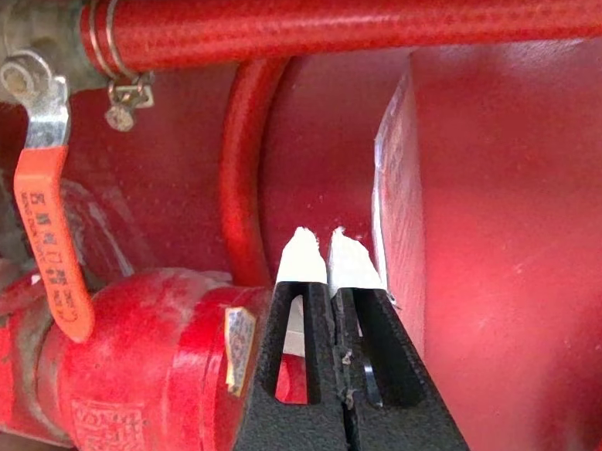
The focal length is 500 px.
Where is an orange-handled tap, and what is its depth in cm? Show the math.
Location: (41, 91)
Opposite edges: (30, 50), (64, 332)
Apparent size = sqrt((64 - 30)^2 + (332 - 50)^2) = 284 px
Real size: about 9.9 cm
Distance from the camera = focal length * real size / apparent size = 500 * 9.9 / 284 = 17.4 cm
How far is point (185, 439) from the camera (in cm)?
19.6
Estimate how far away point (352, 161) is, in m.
0.25
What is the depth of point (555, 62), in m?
0.20
